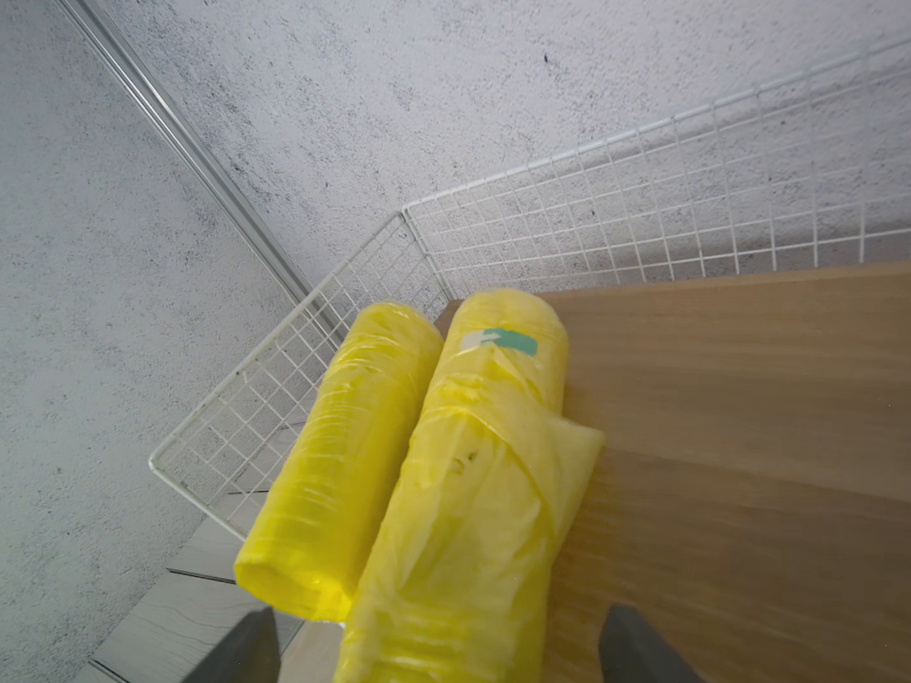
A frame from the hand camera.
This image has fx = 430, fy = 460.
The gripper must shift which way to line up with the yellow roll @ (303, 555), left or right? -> left
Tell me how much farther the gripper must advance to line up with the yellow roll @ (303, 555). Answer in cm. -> approximately 4.2 cm
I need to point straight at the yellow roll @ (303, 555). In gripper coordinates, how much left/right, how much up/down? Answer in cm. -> 4.8 cm to the left / 2.9 cm down
